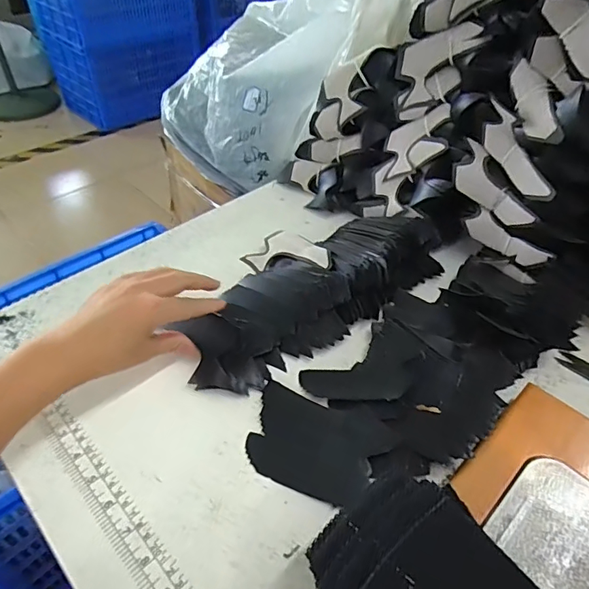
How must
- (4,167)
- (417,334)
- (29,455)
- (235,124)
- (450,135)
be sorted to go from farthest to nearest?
1. (4,167)
2. (235,124)
3. (450,135)
4. (417,334)
5. (29,455)

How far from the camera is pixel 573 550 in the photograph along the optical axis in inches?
11.86

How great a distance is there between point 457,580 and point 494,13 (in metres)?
0.447

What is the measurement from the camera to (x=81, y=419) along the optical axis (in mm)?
389

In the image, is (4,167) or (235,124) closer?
(235,124)

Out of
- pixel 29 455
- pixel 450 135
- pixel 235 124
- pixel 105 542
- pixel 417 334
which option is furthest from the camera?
pixel 235 124

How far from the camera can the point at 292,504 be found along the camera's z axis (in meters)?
0.344

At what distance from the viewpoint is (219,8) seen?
229.3 cm

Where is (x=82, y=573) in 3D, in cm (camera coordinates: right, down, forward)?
(-13.6, 17.9, 30.3)

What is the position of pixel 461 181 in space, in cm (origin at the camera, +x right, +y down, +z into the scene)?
(17.0, -11.5, 48.1)

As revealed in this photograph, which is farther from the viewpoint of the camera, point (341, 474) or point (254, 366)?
point (254, 366)

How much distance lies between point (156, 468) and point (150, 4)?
2317 mm

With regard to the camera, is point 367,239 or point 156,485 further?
point 367,239

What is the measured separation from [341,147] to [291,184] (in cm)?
9.7

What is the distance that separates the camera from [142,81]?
2.306 m

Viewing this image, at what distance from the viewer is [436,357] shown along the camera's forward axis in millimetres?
406

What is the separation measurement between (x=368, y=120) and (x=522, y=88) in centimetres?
17.2

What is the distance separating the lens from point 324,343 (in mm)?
435

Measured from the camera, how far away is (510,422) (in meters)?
0.369

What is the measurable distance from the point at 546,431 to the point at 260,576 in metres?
0.234

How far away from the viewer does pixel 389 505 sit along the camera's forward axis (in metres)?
0.273

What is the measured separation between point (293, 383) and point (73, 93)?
2.325 metres

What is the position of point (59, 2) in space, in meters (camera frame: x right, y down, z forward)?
(-0.950, -1.183, 1.908)
